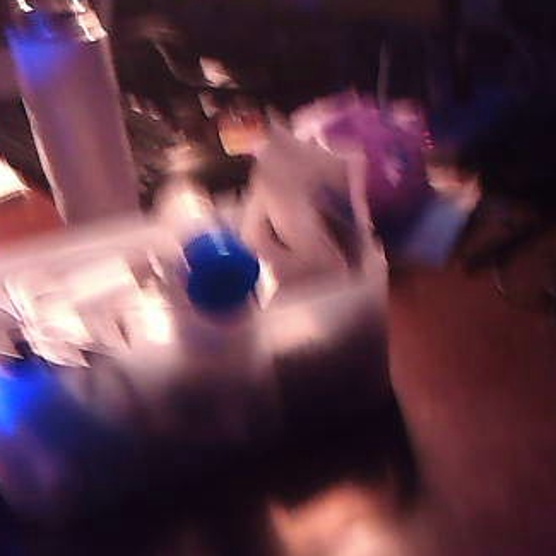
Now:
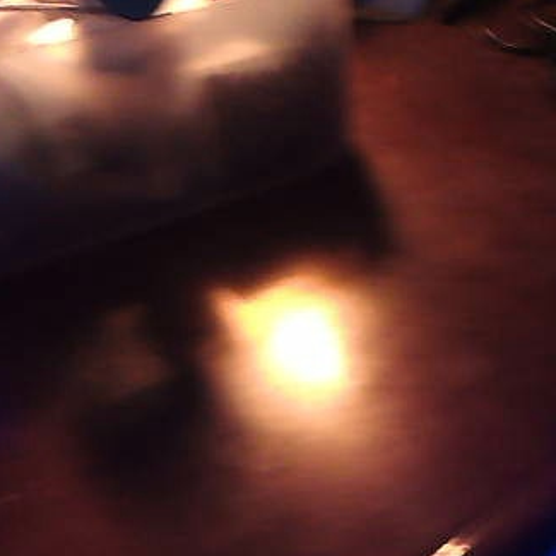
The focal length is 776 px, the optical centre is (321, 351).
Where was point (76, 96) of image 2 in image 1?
[172, 377]
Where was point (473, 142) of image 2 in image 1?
[490, 393]
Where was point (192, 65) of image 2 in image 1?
[263, 345]
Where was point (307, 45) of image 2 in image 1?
[353, 325]
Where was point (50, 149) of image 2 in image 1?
[149, 411]
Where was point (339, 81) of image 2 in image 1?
[378, 348]
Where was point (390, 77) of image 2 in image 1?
[420, 327]
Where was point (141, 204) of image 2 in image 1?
[215, 448]
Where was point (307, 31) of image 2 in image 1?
[354, 315]
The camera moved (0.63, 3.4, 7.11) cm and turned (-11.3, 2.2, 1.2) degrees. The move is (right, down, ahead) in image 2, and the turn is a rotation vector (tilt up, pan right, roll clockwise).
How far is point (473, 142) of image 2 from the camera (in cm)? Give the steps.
Match in image 1: (490, 393)
Lens distortion: small
Corrected for the turn = (490, 393) rotated by (11.3, -2.2, -1.2) degrees = (460, 236)
Shift in y = 236 - 142 = 94 px
Pixels from centre = 236 - 351 = -115 px
Depth = (focal length · move down - pixels from centre · move ahead) / shift = (776 · 3.4 - (-115) · 7.11) / 94 = (2638.4 - (-817.65)) / 94 = 3456.05 / 94 = 36.8 cm
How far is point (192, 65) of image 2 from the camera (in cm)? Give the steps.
Match in image 1: (263, 345)
Lens distortion: small
Corrected for the turn = (263, 345) rotated by (11.3, -2.2, -1.2) degrees = (230, 191)
Shift in y = 191 - 65 = 126 px
Pixels from centre = 191 - 351 = -160 px
Depth = (focal length · move down - pixels from centre · move ahead) / shift = (776 · 3.4 - (-160) · 7.11) / 126 = (2638.4 - (-1137.6)) / 126 = 3776 / 126 = 30.0 cm
